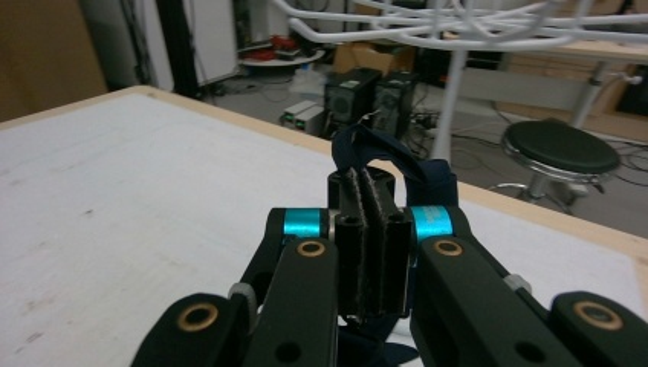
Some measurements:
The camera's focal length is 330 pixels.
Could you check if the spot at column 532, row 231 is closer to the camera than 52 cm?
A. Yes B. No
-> A.
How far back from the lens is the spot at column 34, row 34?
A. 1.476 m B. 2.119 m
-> A.
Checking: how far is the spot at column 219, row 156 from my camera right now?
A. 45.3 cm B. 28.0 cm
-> A.
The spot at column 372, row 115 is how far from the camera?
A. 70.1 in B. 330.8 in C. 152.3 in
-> A.
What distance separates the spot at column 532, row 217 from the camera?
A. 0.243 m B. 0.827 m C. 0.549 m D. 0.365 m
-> D.
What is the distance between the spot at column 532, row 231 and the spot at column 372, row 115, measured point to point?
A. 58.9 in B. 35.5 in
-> A.
